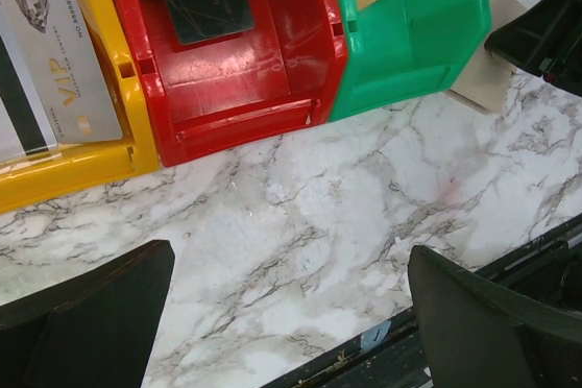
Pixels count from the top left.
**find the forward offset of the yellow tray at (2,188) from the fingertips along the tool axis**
0.066 meters.

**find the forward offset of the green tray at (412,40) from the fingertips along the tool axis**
0.248 meters.

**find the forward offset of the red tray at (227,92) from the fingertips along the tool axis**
0.169 meters.

